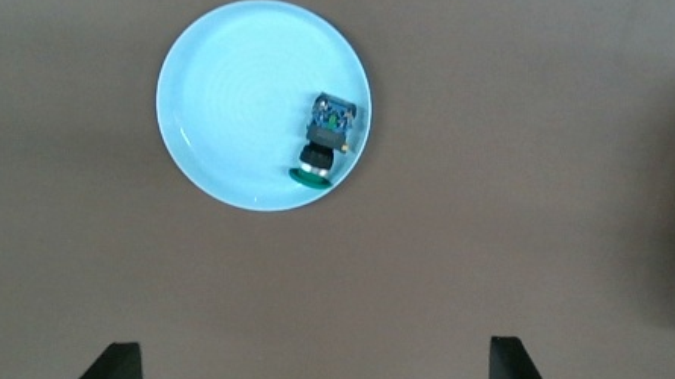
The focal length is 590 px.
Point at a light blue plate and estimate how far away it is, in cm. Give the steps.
Pixel: (246, 72)
Edges: (156, 105), (370, 105)
Size in pixels = 370 − 156 = 214 px
Actual size ≈ 18.3 cm
Depth = focal length × actual size ÷ size in pixels = 590 × 18.3 ÷ 214 = 50.5 cm
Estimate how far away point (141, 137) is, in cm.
52.6
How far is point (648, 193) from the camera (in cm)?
53.5
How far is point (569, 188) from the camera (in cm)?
53.4
